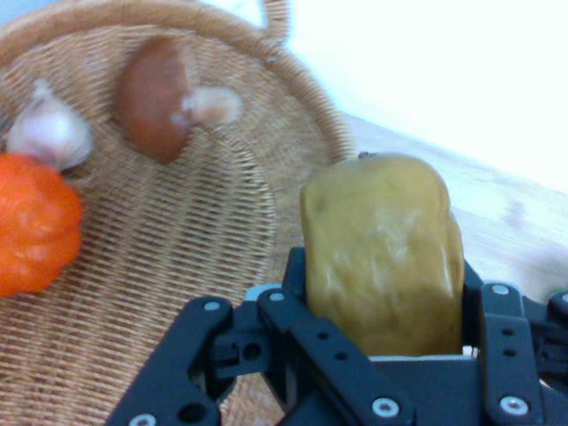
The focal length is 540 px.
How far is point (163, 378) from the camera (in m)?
0.110
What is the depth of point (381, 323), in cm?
14.7
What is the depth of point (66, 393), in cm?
33.4
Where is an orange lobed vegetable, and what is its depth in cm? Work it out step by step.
Position in the image: (40, 206)
Endpoints: (41, 165), (41, 289)
Apparent size = 289 - 165 = 124 px
Actual size ≈ 7.3 cm
Depth = focal length × actual size / apparent size = 540 × 7.3 / 124 = 31.8 cm
